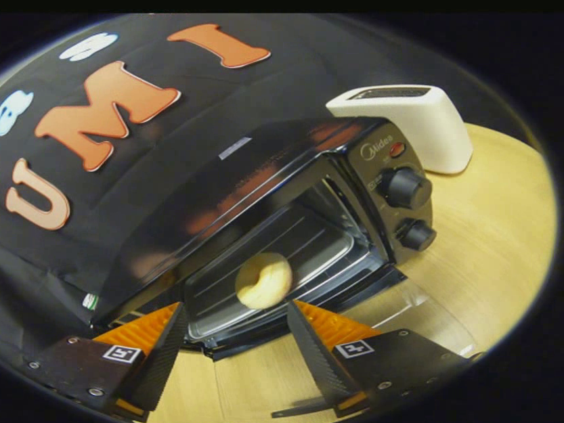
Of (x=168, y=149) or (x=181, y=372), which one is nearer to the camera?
(x=181, y=372)

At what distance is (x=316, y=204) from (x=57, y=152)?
2.011ft

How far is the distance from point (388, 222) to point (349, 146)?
78 millimetres

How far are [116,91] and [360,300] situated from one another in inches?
24.72

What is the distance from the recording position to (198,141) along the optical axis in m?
0.473

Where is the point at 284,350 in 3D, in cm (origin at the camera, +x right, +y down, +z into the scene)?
(1.2, 18.0, 20.8)

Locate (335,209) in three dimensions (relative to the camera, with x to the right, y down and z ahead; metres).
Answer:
(0.047, -0.003, 0.192)

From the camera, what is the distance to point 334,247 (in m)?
0.213

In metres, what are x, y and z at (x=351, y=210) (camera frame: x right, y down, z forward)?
(0.052, -0.002, 0.161)

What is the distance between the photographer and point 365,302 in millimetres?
205

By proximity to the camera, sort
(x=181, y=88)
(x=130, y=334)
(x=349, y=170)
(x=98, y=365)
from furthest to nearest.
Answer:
(x=181, y=88), (x=349, y=170), (x=130, y=334), (x=98, y=365)

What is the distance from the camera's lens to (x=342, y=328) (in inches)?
3.82

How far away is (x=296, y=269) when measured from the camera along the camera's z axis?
227mm

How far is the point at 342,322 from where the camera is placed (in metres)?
0.103

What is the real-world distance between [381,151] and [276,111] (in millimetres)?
454

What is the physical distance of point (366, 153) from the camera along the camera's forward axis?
0.407 feet

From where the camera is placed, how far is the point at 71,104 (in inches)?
11.08

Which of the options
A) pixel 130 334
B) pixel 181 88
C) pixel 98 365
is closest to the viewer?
pixel 98 365

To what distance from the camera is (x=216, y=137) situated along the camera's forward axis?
1.585 feet

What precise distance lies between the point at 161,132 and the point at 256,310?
468mm

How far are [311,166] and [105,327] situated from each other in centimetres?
26.8

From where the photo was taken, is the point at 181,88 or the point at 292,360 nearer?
the point at 292,360

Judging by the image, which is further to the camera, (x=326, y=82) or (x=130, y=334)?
(x=326, y=82)
